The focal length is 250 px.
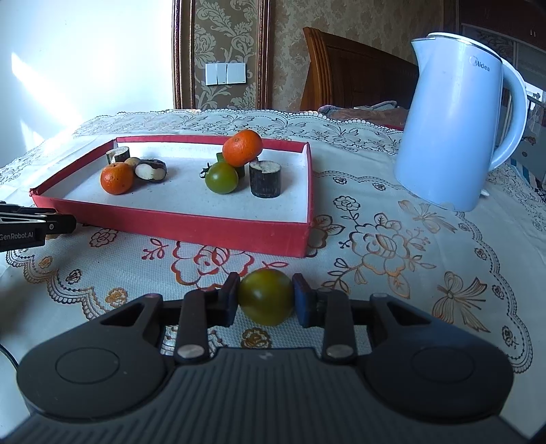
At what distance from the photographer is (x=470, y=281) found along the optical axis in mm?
167

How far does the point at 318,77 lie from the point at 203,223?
1.097 m

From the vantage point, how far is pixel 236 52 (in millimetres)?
849

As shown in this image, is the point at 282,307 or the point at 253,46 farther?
the point at 253,46

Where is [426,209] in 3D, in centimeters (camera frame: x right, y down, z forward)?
(19.3, -0.9, 26.3)

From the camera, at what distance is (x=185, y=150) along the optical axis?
349 millimetres

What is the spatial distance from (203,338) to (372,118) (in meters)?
1.182

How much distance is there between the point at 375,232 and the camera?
0.731 ft

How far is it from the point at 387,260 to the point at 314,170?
17.0 centimetres

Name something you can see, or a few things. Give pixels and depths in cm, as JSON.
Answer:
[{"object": "pale blue kettle", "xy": [454, 137], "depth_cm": 23.8}, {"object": "green tomato", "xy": [265, 301], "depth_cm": 12.0}]

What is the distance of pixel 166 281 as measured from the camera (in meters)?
0.170

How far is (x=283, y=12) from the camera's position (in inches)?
34.64

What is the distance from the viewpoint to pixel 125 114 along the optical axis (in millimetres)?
642

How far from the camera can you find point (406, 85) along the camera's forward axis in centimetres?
146.7

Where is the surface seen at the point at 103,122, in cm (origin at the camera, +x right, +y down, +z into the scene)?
(-48.5, -28.1, 60.7)

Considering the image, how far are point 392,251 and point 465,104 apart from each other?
0.209 m

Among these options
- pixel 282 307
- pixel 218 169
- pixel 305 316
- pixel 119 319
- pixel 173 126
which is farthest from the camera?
pixel 173 126

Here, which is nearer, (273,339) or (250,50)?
(273,339)
